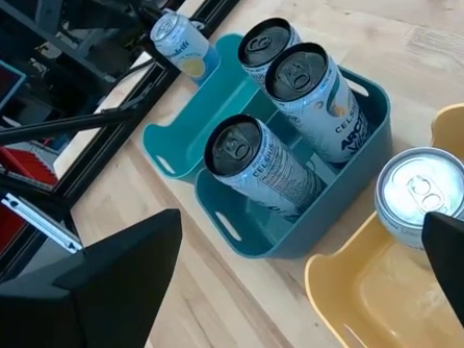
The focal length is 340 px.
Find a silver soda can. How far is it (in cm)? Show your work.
Pixel: (253, 164)
Opposite edges: (239, 191), (283, 144)
Span in pixels = √((283 − 239)² + (191 − 144)²) = 64 px
True span ≈ 5.1 cm
Depth = focal length × true span / span in pixels = 340 × 5.1 / 64 = 27.1 cm
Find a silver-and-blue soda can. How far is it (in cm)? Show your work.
Pixel: (183, 45)
Opposite edges: (170, 61), (198, 30)
Span in pixels = √((198 − 170)² + (61 − 30)²) = 42 px
True span ≈ 6.4 cm
Depth = focal length × true span / span in pixels = 340 × 6.4 / 42 = 51.8 cm
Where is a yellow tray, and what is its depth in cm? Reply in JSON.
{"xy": [378, 299], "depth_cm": 30.5}
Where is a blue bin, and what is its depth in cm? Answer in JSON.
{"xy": [262, 237], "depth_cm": 39.0}
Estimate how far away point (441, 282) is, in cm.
9.8
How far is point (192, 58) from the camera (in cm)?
51.9
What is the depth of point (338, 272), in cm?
29.3
